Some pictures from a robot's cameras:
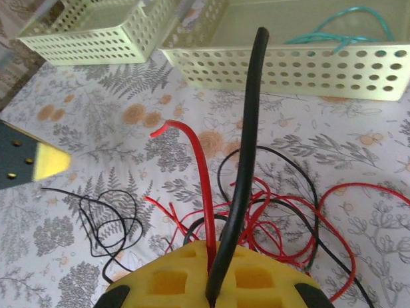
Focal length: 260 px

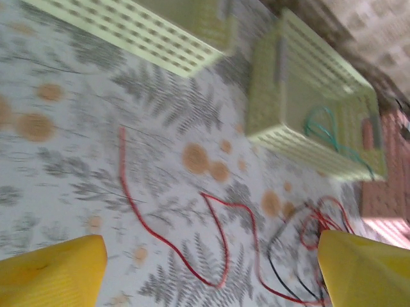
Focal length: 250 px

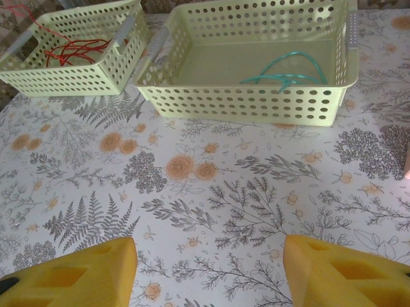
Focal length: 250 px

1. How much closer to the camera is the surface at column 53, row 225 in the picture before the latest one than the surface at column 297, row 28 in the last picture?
20.7 centimetres
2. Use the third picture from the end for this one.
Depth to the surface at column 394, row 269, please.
About 20.8 centimetres
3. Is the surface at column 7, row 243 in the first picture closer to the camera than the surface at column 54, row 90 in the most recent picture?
Yep
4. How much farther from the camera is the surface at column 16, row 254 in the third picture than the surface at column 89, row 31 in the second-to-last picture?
8.2 centimetres
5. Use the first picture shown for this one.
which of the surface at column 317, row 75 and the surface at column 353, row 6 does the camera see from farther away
The surface at column 353, row 6
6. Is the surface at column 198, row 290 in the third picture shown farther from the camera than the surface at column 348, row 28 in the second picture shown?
Nope
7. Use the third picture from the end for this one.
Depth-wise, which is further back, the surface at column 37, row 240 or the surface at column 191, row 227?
The surface at column 37, row 240
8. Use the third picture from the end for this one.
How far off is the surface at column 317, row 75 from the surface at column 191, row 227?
About 21.0 centimetres
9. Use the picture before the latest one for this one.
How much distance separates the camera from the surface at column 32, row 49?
About 24.4 centimetres
